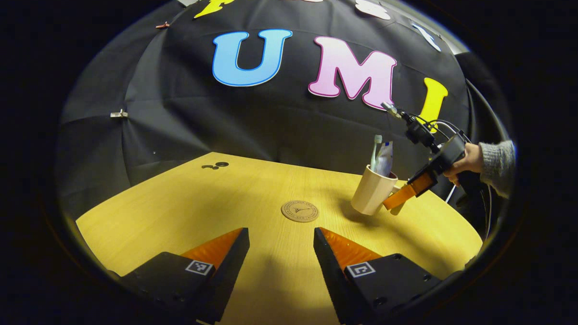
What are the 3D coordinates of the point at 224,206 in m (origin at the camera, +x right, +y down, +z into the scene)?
(-0.147, 0.114, 0.319)

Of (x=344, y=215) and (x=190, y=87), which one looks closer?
(x=344, y=215)

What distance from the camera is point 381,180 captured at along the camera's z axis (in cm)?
26.4

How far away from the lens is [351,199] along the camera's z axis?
427mm

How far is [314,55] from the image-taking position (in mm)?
430

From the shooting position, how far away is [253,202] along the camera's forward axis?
355 millimetres

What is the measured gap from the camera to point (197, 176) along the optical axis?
1.427 ft

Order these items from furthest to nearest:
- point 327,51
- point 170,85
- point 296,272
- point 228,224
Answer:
point 170,85, point 327,51, point 228,224, point 296,272

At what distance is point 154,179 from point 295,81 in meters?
0.616

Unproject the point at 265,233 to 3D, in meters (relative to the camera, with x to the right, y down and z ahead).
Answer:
(-0.042, 0.149, 0.257)

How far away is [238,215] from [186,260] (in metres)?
0.240

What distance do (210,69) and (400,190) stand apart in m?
0.763

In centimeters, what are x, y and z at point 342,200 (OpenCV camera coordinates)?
(15.8, 12.4, 41.9)

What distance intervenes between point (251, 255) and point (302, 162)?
505mm

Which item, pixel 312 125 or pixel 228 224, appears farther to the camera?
pixel 312 125

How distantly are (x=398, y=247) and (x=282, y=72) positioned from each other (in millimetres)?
673

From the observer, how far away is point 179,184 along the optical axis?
0.366 m

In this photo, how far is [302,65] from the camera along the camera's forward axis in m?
0.452

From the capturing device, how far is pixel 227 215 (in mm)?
289

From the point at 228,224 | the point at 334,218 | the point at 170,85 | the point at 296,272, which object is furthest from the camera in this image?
the point at 170,85

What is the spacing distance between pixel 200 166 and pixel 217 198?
0.245m

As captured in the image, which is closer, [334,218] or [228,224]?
[228,224]

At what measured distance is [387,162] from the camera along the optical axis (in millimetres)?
287
